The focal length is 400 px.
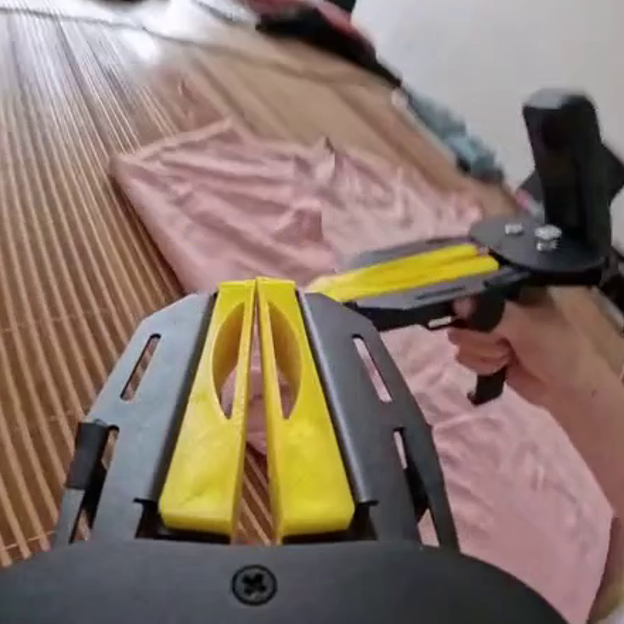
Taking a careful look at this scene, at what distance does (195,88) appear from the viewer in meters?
0.667

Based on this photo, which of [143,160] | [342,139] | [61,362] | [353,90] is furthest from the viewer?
[353,90]

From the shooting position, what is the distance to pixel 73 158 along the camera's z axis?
0.380 m

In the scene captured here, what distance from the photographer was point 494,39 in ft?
9.335

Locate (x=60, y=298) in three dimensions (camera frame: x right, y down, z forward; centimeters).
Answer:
(-20.1, -0.9, 28.2)

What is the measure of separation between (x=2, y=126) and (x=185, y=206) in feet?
0.811

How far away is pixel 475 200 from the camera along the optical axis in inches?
47.14

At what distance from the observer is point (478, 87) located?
3066 mm

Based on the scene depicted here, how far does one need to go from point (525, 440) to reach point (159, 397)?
0.597 m

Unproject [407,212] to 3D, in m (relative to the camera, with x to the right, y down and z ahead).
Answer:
(0.204, -0.205, 0.820)

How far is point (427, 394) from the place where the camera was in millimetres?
468

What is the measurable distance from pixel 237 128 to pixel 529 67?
3371 millimetres

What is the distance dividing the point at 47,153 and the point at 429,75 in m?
3.793

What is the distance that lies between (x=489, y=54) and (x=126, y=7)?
128.83 inches

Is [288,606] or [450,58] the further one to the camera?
[450,58]

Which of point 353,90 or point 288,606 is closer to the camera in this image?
point 288,606

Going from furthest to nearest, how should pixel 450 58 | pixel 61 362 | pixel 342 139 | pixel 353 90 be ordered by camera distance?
pixel 450 58 → pixel 353 90 → pixel 342 139 → pixel 61 362

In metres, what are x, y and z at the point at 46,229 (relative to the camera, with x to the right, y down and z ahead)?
(-0.241, -0.074, 0.309)

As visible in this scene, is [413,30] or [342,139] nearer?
[342,139]

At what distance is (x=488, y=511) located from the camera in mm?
410

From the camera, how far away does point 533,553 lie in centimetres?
40.5

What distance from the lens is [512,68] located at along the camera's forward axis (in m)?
2.848

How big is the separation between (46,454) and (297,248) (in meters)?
0.367
